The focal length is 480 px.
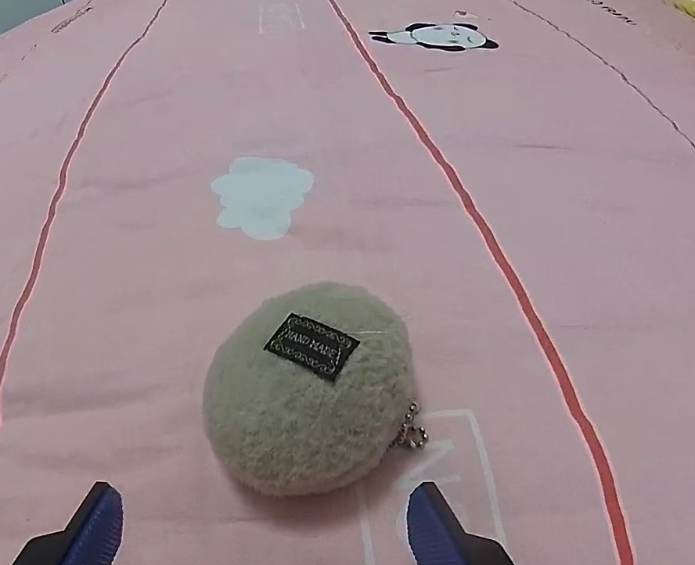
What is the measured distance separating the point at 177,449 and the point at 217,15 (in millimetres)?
586

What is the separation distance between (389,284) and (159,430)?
0.114m

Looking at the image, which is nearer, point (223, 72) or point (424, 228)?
point (424, 228)

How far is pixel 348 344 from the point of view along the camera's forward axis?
13.9cm

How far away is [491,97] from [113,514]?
14.05 inches

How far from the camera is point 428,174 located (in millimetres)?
269

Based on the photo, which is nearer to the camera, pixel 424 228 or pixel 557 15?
pixel 424 228

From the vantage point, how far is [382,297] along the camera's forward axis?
0.207 metres

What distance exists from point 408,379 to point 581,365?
8.5cm

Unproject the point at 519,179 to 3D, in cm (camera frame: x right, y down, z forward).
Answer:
(10.1, -6.3, 26.6)

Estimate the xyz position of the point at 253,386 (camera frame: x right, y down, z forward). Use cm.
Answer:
(-2.7, 3.0, 13.3)

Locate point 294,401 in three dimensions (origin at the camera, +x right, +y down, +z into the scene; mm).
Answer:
(-14, 33, 129)

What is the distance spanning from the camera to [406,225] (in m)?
0.239

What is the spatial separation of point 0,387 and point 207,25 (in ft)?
1.653

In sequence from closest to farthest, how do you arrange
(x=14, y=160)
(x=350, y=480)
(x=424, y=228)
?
(x=350, y=480), (x=424, y=228), (x=14, y=160)

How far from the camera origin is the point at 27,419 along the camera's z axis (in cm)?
17.0

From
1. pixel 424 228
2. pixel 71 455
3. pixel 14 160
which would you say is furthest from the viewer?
pixel 14 160

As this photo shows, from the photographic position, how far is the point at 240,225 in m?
0.245

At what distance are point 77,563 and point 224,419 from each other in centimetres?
6.8

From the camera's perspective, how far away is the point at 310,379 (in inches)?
5.20

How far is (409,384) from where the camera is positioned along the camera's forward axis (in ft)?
0.481

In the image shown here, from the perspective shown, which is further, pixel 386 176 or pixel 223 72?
pixel 223 72

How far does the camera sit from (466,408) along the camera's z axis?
168 millimetres
